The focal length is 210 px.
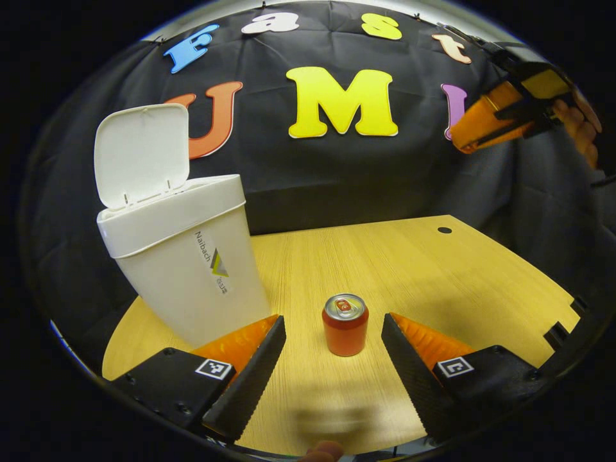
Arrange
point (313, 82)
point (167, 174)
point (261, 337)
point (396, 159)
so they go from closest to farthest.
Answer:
1. point (261, 337)
2. point (167, 174)
3. point (313, 82)
4. point (396, 159)

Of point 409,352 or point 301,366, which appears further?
point 301,366

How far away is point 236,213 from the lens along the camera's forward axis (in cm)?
25.8

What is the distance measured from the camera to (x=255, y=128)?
517 millimetres

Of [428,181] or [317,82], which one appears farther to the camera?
[428,181]

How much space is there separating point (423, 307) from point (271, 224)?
1.762 ft

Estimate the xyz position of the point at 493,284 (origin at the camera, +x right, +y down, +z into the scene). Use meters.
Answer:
(0.416, 0.139, 0.310)

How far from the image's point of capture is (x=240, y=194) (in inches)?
10.30

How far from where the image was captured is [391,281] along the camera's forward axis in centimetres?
40.6

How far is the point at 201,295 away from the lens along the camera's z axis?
22.2 cm

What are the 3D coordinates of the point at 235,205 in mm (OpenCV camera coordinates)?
(-94, -38, 252)

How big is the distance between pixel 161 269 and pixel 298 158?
498mm

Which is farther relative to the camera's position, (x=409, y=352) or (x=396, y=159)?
(x=396, y=159)

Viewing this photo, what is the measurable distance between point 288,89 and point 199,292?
0.61 meters

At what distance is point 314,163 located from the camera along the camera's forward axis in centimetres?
57.7

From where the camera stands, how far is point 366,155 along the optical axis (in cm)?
57.1

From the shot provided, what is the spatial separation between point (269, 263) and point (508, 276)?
0.66 meters

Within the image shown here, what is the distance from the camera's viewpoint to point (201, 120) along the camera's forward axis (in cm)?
48.5

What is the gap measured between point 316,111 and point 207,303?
1.921 feet

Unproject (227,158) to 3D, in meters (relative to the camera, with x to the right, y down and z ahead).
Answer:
(-0.246, -0.244, 0.547)

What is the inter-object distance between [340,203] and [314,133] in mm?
266

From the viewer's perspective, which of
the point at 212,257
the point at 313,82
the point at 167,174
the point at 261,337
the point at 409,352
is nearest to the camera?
the point at 409,352

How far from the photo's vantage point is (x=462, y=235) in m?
0.55
